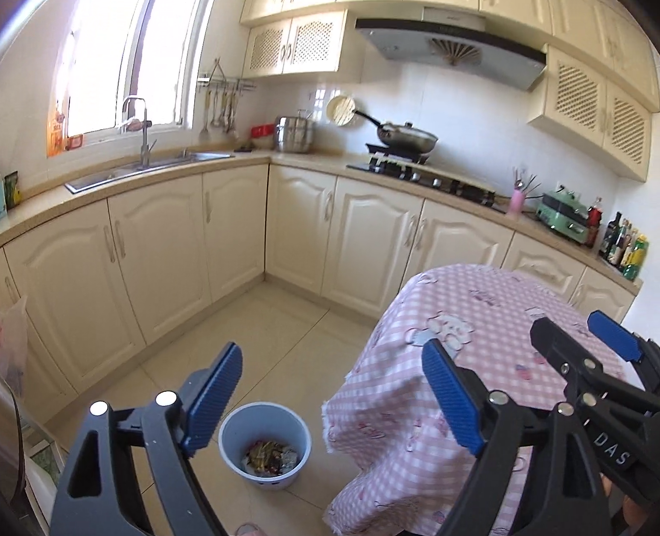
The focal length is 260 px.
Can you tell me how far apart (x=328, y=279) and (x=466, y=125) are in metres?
1.215

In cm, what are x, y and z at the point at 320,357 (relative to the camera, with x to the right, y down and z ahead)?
(-4.5, 41.4, 117.1)

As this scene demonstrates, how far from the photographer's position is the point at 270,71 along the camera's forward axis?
4.340 ft

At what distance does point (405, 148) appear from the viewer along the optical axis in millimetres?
1164

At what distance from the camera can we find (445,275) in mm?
516

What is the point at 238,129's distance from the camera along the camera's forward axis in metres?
1.607

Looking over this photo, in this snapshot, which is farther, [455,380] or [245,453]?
[245,453]

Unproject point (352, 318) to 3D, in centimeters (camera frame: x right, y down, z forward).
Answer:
(12.3, 27.5, 142.6)

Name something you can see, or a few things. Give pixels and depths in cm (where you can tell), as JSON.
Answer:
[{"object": "pale blue bin", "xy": [264, 415], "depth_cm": 67.1}, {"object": "sink", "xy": [128, 172]}, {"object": "plastic bag", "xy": [4, 330]}, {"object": "pink slipper", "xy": [252, 533]}]

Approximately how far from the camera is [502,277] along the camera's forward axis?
1.803 feet

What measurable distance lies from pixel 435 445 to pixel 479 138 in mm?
1559

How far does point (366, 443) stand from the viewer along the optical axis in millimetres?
445

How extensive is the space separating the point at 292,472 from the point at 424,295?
20.32 inches

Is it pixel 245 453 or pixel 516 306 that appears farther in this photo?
pixel 245 453

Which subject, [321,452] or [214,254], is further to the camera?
[214,254]

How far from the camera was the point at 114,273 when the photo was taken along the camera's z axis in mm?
707

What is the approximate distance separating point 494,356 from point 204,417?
37.8 cm

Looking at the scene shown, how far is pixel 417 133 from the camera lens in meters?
1.109
